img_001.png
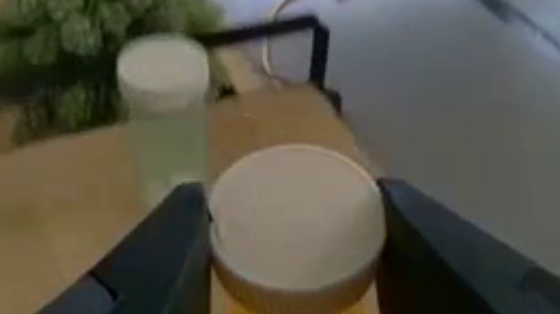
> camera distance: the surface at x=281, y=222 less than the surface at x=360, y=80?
Yes
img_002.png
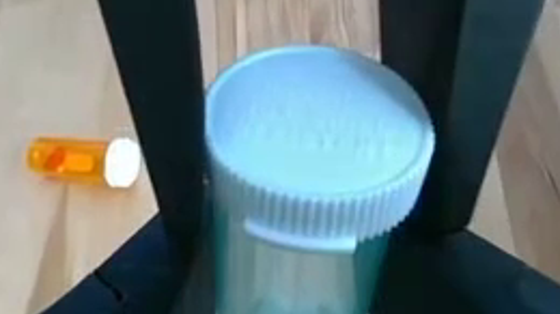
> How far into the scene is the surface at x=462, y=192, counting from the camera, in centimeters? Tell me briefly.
Its depth is about 8.8 centimeters.
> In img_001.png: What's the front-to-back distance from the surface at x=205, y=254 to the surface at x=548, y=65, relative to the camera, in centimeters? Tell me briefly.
The gap is 189.5 centimeters.
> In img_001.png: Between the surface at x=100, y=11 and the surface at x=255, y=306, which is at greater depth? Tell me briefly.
the surface at x=100, y=11
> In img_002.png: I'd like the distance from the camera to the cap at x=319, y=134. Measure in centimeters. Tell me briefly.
Maybe 8.1 centimeters.
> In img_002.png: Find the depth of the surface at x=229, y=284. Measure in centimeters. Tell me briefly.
The camera is 9.4 centimeters from the surface at x=229, y=284.
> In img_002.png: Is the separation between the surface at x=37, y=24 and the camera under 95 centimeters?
Yes
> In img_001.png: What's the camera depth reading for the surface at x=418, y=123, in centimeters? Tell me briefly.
I'd say 178.2 centimeters.
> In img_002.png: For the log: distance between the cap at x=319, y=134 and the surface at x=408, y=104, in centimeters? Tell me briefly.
1.2 centimeters
